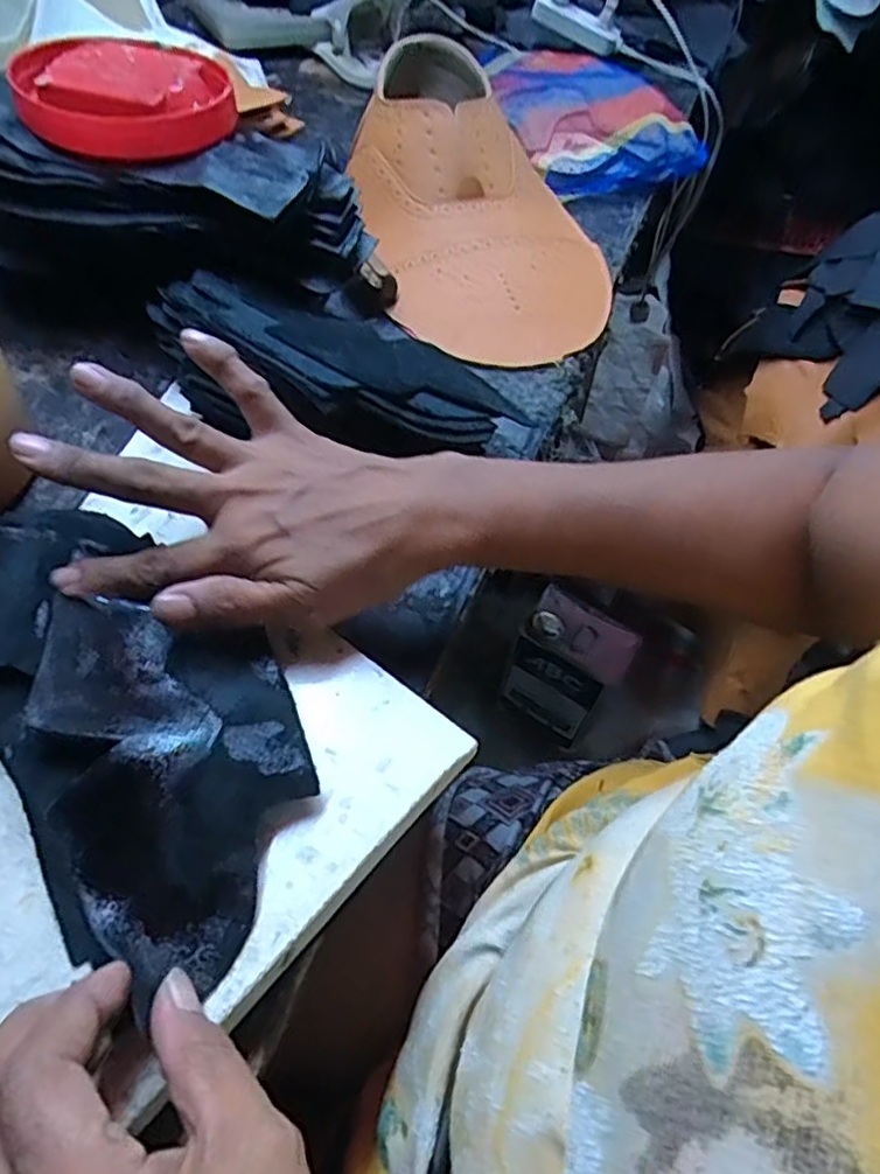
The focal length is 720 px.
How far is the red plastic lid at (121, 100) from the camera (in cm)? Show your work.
Opposite edges: (11, 97), (235, 97)
Physical size ≈ 12.9 cm
Apparent size = 235 - 11 = 224 px
Distance from the camera = focal length × physical size / apparent size = 720 × 12.9 / 224 = 41.5 cm
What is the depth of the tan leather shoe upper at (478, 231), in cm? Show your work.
Opposite edges: (487, 96), (485, 366)
Physical size ≈ 19.5 cm
Apparent size = √((487 - 485)² + (366 - 96)²) = 270 px
Distance from the camera = focal length × physical size / apparent size = 720 × 19.5 / 270 = 52.0 cm
